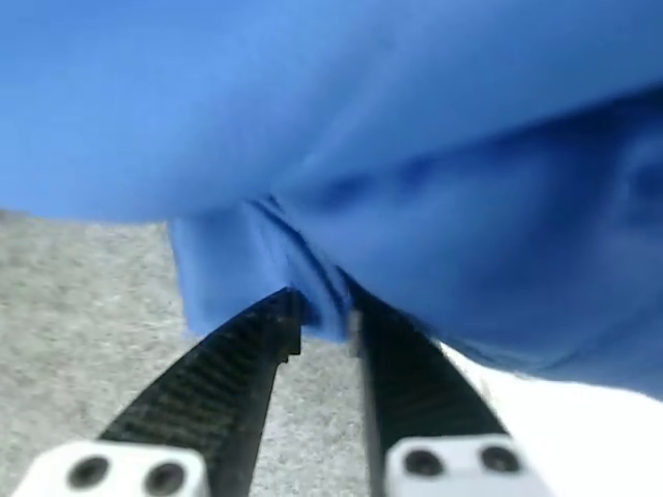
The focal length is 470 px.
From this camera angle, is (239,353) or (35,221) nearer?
(239,353)

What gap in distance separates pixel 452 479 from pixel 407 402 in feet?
0.065

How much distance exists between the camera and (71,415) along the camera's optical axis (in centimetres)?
15.9

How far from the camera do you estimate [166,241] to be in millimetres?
123

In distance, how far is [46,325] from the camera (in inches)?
5.47

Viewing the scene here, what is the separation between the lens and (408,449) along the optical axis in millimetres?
77

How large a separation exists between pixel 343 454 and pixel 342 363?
0.138 feet

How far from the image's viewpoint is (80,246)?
12.5 cm

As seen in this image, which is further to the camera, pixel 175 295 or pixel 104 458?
pixel 175 295

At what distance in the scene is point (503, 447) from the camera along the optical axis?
0.077 meters

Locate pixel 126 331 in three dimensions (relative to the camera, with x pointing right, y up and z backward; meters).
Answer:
(-0.058, -0.026, -0.138)

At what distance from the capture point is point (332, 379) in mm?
144

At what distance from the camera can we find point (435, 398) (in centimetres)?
9.1

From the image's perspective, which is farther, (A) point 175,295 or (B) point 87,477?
(A) point 175,295

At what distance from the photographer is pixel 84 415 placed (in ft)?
0.521

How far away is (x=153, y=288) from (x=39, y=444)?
89 millimetres

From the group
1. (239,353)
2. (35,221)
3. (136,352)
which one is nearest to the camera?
(239,353)

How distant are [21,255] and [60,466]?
76mm

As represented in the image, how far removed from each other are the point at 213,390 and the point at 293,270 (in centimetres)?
4.1

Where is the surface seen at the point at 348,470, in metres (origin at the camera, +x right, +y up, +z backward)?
(0.008, -0.081, -0.166)

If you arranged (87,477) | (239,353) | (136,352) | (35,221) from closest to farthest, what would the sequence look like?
(87,477), (239,353), (35,221), (136,352)

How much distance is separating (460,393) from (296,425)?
7.9 centimetres

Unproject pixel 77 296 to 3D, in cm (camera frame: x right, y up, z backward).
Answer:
(-7.0, -1.5, -13.3)
